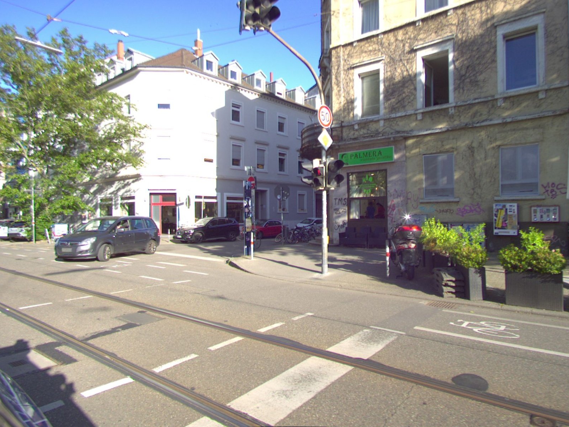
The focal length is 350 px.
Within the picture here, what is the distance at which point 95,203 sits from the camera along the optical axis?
100.0 ft

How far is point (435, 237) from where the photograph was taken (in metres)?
8.37

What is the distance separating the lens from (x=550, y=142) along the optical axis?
431 inches

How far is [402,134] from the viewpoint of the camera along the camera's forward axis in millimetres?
13575

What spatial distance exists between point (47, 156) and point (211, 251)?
14266 mm

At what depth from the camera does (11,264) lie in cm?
1239

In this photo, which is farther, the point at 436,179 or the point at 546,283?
the point at 436,179

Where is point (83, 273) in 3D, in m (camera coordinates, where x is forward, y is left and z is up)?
(9.97, 5.56, -1.62)

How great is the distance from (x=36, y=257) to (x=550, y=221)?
61.8ft

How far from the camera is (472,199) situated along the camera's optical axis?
12366mm

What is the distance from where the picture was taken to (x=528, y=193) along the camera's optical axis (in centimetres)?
1142

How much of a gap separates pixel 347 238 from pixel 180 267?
6.82 meters

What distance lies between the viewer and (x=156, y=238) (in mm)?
15814

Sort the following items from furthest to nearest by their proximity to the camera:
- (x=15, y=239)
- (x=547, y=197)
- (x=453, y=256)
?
(x=15, y=239) > (x=547, y=197) > (x=453, y=256)

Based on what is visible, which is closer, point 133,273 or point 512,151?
point 133,273

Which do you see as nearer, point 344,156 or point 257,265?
point 257,265

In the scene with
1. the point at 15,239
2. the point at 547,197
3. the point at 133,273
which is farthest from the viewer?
the point at 15,239

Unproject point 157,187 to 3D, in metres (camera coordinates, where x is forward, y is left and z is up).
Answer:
(25.85, 9.20, 1.83)

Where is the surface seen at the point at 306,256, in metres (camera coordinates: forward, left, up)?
(12.52, -0.77, -1.49)

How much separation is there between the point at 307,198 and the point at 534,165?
82.4 feet

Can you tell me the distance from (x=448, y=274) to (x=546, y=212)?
21.3ft

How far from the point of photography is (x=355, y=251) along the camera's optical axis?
43.6 ft

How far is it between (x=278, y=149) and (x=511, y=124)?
22991 mm
